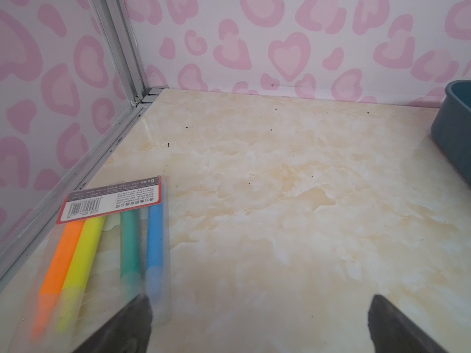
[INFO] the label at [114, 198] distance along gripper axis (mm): 134
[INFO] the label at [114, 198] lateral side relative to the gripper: left
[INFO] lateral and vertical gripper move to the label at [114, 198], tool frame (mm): 140 to the left, then 31 down
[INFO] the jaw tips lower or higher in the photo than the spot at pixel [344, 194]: lower
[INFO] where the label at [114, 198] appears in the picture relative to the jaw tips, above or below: above
